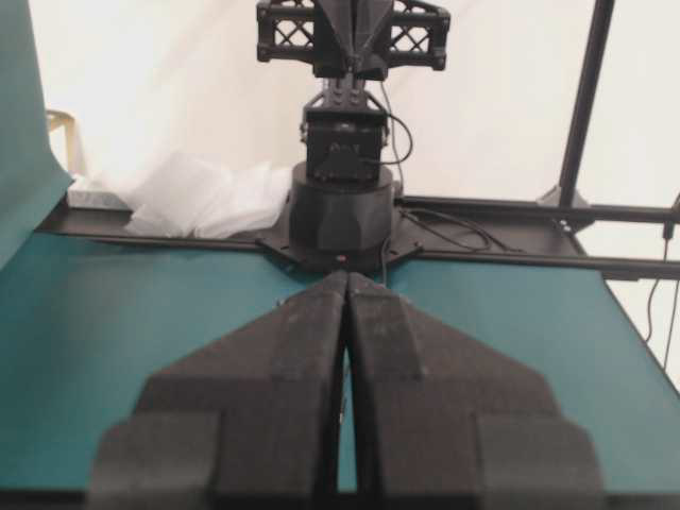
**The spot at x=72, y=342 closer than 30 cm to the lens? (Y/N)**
N.

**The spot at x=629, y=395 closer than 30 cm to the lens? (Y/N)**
N.

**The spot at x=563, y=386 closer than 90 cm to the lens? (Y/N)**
Y.

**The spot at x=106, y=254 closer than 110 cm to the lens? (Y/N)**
Y.

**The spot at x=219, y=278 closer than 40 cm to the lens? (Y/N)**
N.

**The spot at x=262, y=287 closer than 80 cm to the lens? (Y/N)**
Y.

